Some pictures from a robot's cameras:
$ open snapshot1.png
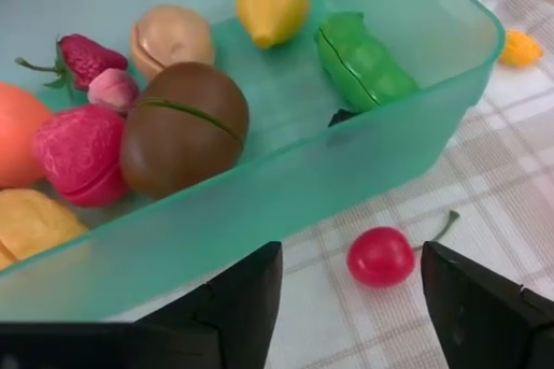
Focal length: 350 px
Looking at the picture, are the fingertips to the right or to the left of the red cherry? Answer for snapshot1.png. left
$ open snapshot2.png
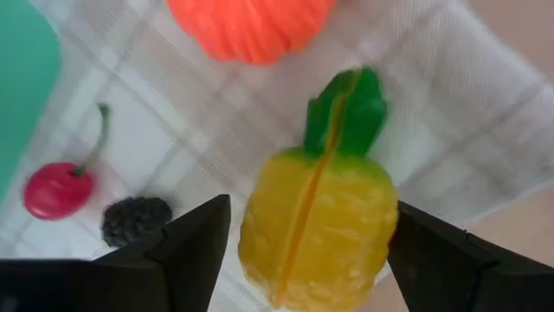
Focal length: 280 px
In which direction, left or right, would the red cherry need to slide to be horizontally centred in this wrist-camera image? right
